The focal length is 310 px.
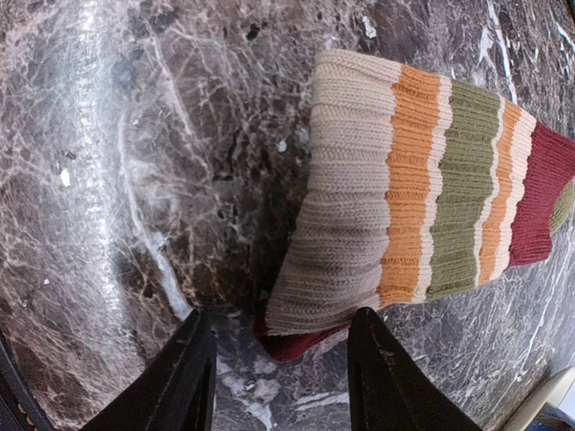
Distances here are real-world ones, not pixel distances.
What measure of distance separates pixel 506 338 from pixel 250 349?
18.6 centimetres

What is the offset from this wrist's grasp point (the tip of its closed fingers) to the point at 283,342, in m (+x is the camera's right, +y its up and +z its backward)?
(0.000, -0.008, -0.007)

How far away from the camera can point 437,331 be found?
0.435 feet

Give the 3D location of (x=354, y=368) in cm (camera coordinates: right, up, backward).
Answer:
(2.0, -4.0, -7.2)

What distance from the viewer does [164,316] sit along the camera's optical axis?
3.56 inches

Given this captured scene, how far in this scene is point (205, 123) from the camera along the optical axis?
8.1cm

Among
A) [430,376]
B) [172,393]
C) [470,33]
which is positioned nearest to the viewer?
[172,393]

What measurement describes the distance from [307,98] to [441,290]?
0.272 feet

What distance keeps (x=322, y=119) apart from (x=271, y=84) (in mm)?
19

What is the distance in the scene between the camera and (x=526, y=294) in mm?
159

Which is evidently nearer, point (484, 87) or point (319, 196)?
point (319, 196)

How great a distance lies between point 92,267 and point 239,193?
5.0 cm

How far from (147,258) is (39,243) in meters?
0.036

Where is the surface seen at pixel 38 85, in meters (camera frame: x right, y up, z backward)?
(-0.068, 0.037, -0.063)

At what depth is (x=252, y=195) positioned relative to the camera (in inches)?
3.52

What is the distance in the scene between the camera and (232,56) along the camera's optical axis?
7.8 cm

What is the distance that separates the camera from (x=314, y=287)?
0.080 meters

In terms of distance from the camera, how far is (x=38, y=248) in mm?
73

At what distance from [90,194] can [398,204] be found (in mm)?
88

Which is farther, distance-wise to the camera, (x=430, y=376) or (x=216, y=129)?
(x=430, y=376)

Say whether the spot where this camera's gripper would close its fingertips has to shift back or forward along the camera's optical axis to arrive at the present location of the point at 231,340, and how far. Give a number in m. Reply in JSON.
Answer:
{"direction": "forward", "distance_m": 0.019}

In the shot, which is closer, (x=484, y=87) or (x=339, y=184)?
(x=339, y=184)

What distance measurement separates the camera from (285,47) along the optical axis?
0.266 ft

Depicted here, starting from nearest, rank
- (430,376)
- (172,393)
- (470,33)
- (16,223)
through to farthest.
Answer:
(172,393) → (16,223) → (470,33) → (430,376)

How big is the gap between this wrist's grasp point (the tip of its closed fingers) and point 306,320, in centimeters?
0.7

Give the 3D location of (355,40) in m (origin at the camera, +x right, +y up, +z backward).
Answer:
(0.025, 0.057, -0.086)

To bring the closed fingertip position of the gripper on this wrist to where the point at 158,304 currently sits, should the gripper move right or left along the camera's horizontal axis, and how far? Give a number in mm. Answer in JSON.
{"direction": "left", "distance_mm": 39}
